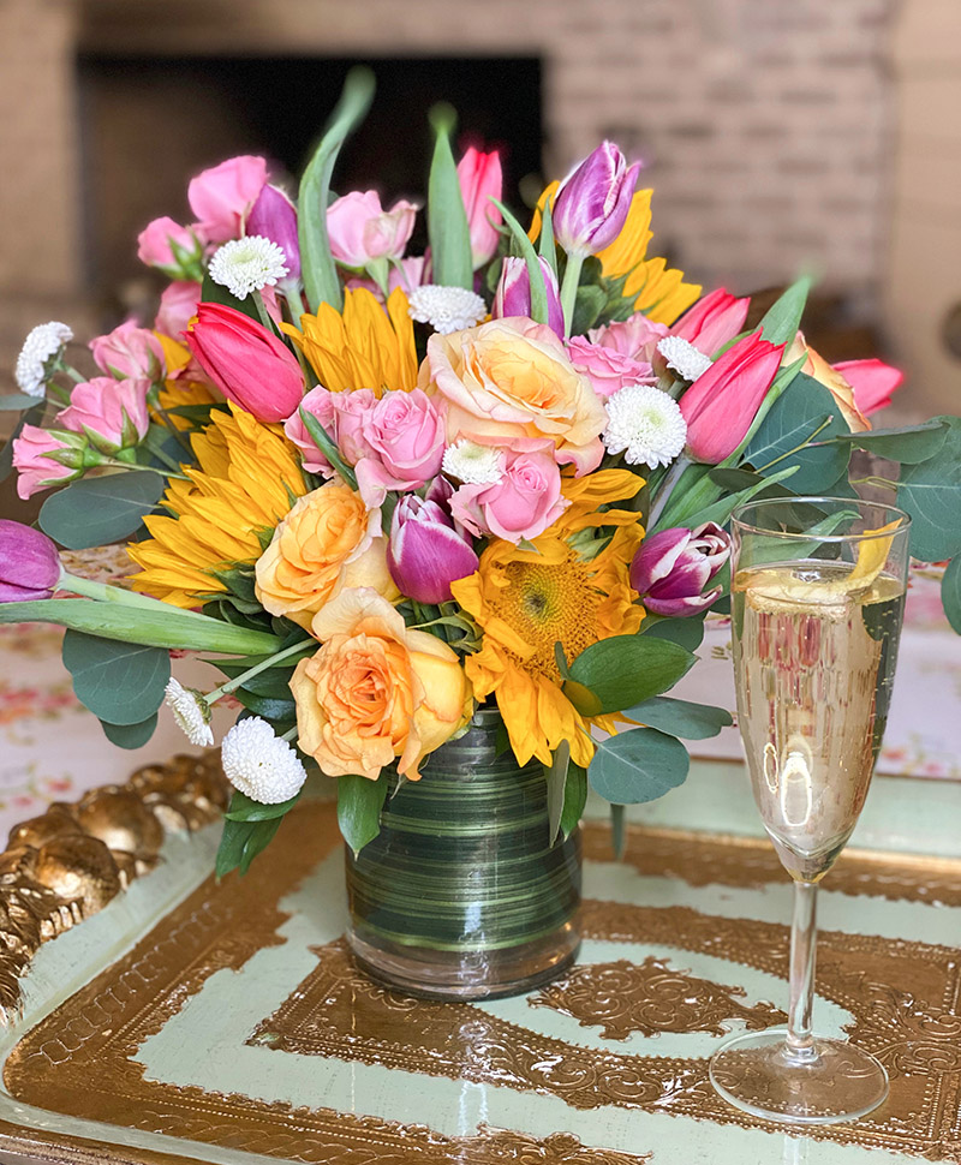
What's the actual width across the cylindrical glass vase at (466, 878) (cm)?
~9.4 cm
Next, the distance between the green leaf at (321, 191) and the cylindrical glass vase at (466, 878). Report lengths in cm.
~28.0 cm
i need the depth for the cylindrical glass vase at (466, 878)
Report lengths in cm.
~87.5 cm
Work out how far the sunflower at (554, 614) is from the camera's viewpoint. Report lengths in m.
~0.814 m
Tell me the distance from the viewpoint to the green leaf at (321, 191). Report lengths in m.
~0.869 m
